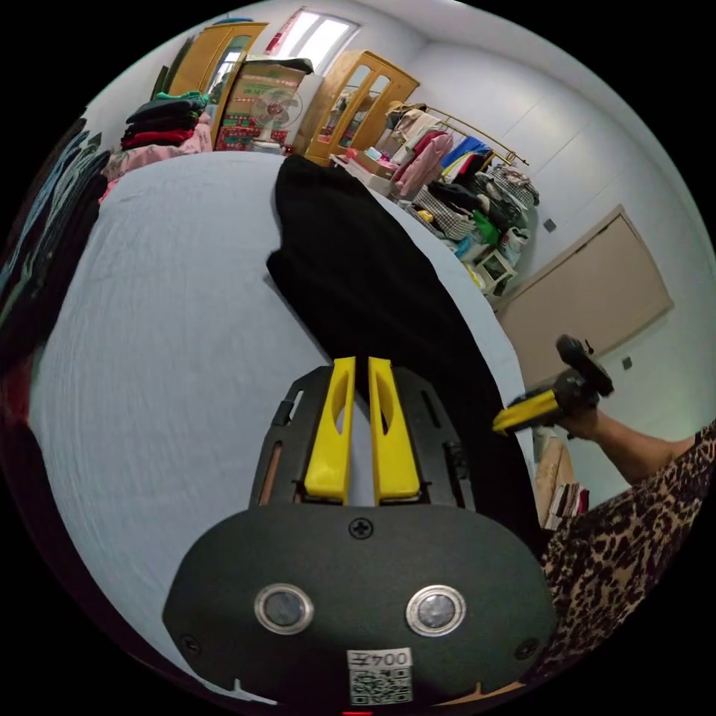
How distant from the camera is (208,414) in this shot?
0.482ft

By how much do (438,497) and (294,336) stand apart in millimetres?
200

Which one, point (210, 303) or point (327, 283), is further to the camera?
point (327, 283)

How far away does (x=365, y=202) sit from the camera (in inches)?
16.86

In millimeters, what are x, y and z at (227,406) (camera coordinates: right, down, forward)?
(-115, 36, 157)

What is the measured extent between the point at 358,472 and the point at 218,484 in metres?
0.133

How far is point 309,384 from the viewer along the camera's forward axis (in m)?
0.101

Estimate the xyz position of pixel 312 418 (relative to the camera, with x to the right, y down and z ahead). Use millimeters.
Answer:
(-20, 22, 84)

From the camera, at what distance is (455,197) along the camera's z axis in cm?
109.6

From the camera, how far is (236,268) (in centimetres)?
21.3

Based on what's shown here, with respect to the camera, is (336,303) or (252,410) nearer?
(252,410)

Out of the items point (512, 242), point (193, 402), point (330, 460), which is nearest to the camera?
point (330, 460)

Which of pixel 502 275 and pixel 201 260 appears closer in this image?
pixel 201 260

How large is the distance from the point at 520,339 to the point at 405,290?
2162mm

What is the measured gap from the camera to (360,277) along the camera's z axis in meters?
0.294

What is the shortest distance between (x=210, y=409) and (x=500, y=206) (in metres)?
2.094

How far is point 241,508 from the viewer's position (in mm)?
130

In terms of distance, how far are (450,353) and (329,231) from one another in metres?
0.287

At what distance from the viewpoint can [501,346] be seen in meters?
0.488

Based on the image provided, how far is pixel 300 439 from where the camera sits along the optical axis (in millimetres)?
76

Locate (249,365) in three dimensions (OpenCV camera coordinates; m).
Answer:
(-0.104, 0.001, 0.181)

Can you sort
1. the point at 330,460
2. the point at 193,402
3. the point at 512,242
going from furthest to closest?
the point at 512,242 > the point at 193,402 > the point at 330,460

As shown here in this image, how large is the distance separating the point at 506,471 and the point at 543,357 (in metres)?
2.055
